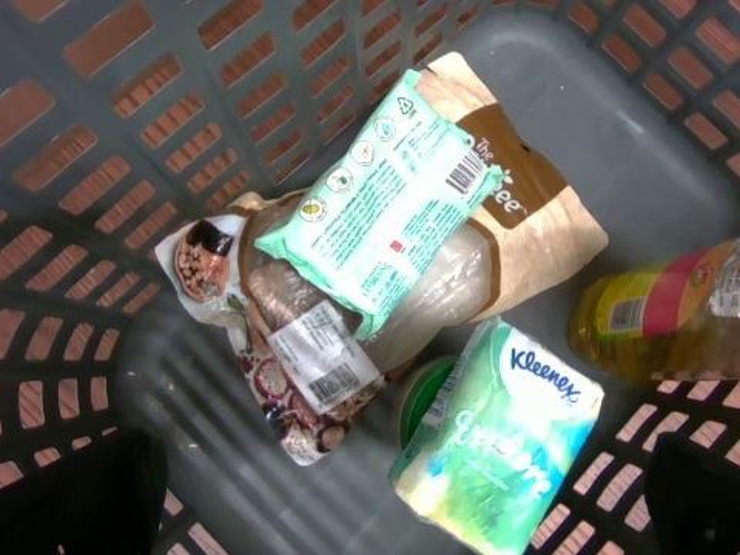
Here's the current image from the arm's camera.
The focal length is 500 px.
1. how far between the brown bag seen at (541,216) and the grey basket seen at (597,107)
About 96 mm, straight-line.
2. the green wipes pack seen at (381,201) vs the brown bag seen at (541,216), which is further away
It's the brown bag.
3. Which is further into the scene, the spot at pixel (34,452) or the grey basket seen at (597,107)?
That's the grey basket seen at (597,107).
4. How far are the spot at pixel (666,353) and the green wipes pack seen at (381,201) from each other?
The distance is about 147 mm.
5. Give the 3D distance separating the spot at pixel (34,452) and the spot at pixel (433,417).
That's roughly 160 mm.
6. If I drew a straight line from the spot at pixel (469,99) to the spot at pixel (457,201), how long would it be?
~79 mm
